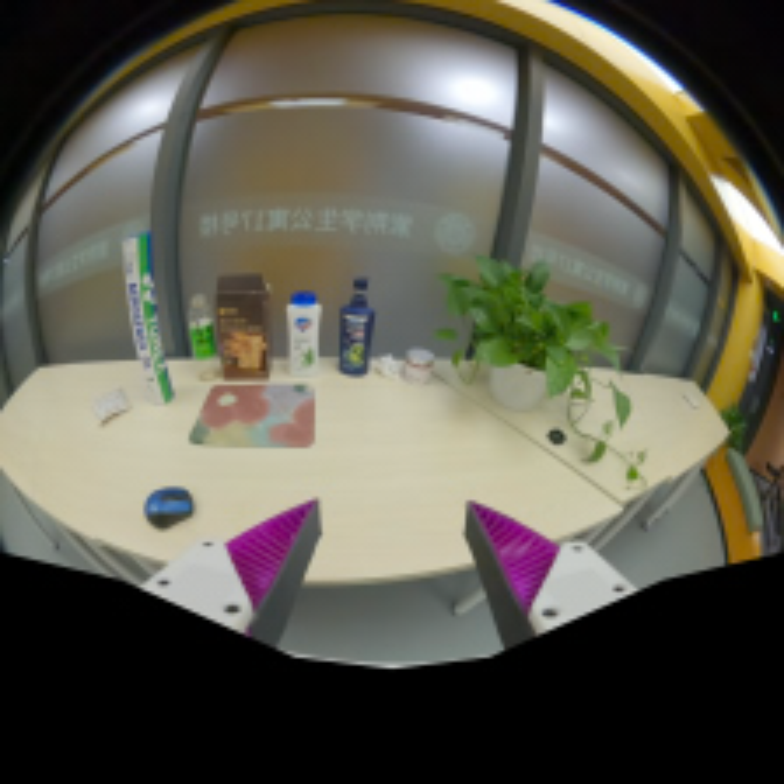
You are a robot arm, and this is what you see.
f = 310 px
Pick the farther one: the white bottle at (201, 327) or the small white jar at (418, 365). The small white jar
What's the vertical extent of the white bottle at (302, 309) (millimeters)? ~202 mm
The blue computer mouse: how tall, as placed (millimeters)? ~37 mm
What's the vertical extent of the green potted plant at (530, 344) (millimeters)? ~316 mm
